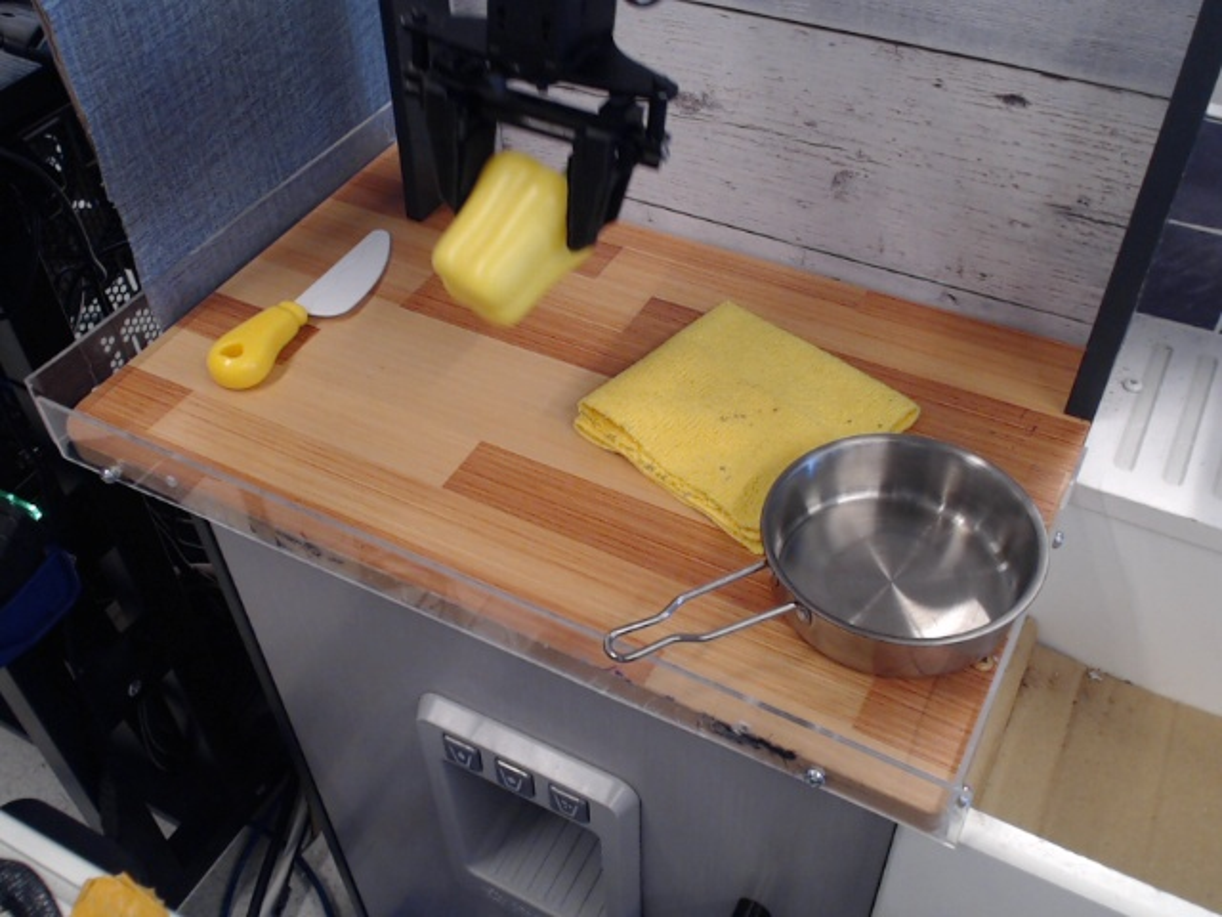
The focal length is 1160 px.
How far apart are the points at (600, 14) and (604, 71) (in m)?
0.026
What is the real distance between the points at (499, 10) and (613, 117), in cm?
5.1
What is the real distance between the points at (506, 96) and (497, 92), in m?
0.004
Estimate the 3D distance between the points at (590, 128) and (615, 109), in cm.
1.1
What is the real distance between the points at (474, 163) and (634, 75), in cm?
7.8
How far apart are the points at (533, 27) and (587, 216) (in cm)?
6.8
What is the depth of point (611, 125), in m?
0.399
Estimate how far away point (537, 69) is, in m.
0.392
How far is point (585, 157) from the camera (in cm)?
40.3
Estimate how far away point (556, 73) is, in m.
0.392
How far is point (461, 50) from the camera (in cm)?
40.4
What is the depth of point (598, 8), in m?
0.403
